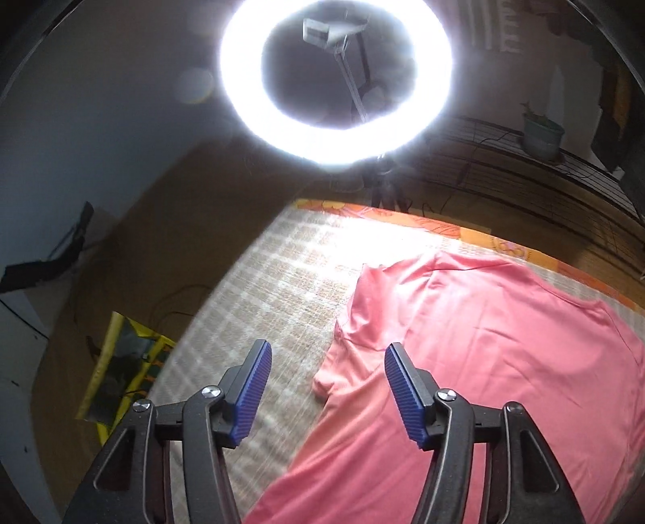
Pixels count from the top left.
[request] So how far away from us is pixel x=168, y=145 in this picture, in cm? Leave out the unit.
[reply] 172.0
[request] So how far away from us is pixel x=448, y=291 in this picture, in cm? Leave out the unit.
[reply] 24.9
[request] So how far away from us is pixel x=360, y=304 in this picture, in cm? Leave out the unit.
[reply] 27.2
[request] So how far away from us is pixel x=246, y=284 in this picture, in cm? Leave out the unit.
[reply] 35.2
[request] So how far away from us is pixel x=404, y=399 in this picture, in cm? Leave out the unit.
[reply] 8.0
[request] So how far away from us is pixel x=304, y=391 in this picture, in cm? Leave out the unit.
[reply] 23.1
